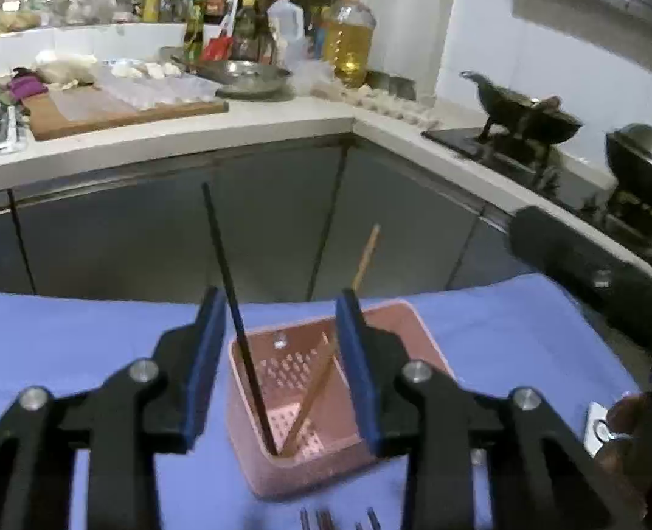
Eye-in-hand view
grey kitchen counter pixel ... x=151, y=145
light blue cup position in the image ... Can't see any light blue cup.
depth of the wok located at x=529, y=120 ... 724mm.
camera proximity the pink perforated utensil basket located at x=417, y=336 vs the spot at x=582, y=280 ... The spot at x=582, y=280.
